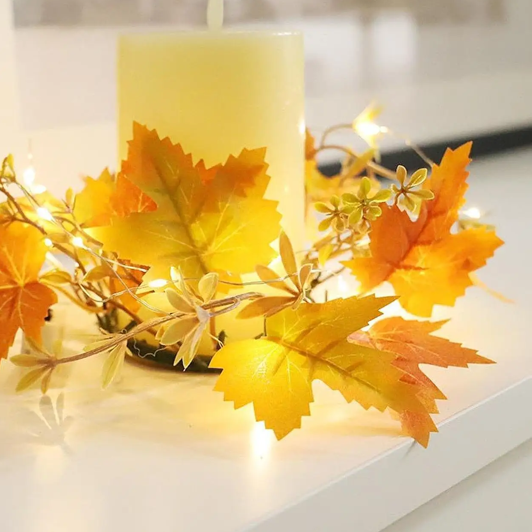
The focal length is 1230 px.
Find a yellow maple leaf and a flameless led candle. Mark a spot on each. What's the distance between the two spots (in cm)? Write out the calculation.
Yellow maple leaf: pixel (308, 362), depth ~ 44.5 cm
Flameless led candle: pixel (221, 98), depth ~ 49.2 cm
Offset across the image ~ 10.4 cm
Depth offset = 49.2 - 44.5 = 4.7 cm
Straight-line distance = sqrt(offset across the image**2 + depth offset**2) = sqrt(10.4**2 + 4.7**2) = 11.4 cm
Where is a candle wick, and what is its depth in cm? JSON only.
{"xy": [216, 6], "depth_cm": 50.6}
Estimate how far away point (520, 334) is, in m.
0.53
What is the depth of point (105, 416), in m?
0.46
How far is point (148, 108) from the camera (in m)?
0.50
